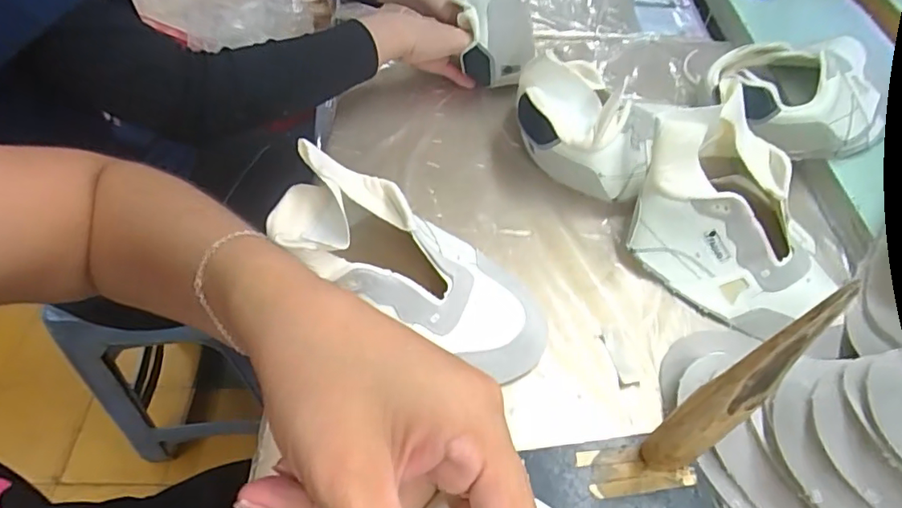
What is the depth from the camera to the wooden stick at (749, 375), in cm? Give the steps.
Opposite edges: (642, 462), (860, 288)
Actual size parallel to the image plane ≈ 15.9 cm
Size in the image = √((860 - 642)² + (462 - 288)²) = 279 px
Focal length ≈ 550 px
Distance = focal length × actual size / size in the image = 550 × 15.9 / 279 = 31.3 cm
